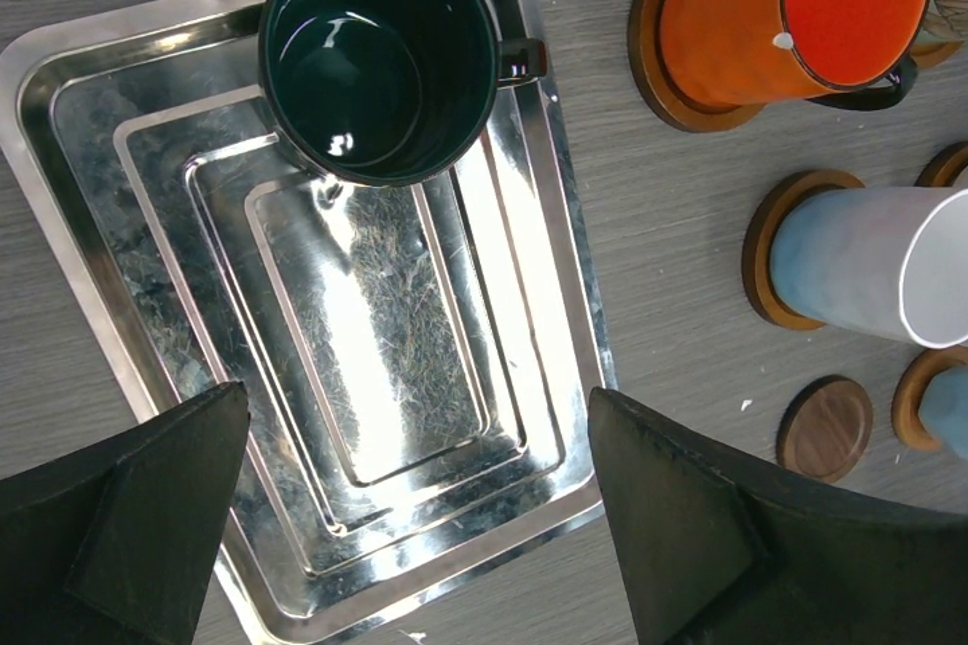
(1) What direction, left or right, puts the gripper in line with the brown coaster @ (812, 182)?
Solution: My answer: right.
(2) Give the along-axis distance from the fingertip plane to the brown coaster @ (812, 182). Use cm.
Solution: Around 23.1 centimetres forward.
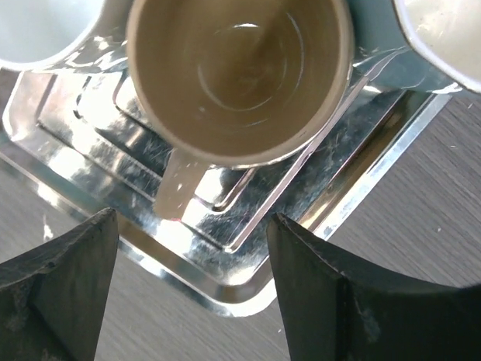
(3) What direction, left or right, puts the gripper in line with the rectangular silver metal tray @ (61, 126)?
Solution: My answer: left.
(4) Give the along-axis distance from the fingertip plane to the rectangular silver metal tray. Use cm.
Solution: Around 10.5 centimetres forward.
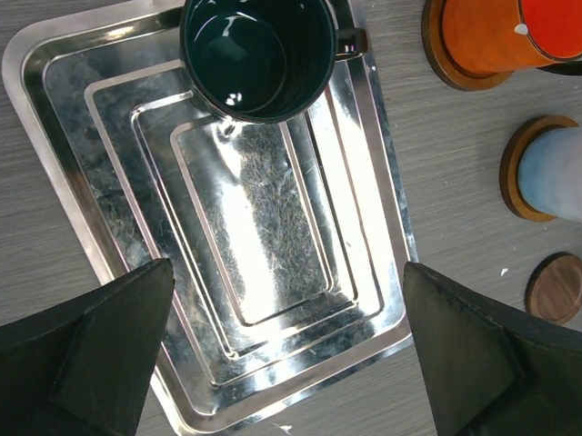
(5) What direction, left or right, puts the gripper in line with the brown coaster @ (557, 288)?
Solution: My answer: right.
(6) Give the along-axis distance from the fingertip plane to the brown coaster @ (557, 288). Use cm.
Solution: Around 14.4 centimetres forward.
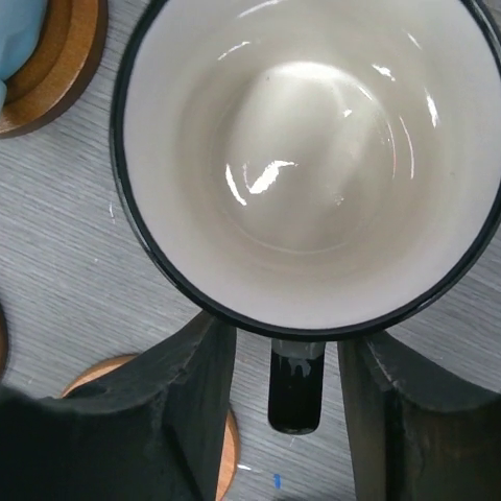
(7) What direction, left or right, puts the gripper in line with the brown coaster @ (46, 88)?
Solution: My answer: left.
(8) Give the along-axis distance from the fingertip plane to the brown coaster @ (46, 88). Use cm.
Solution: Around 8.8 centimetres forward.
